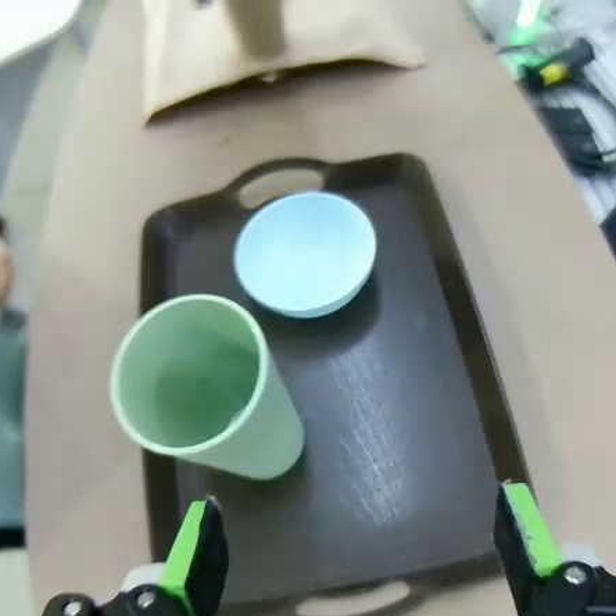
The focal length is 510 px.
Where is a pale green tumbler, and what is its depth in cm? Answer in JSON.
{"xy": [197, 389], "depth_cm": 33.6}
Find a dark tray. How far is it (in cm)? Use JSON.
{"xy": [386, 498], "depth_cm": 36.4}
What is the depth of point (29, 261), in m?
1.629
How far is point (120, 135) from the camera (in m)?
0.580
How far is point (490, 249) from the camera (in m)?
0.447
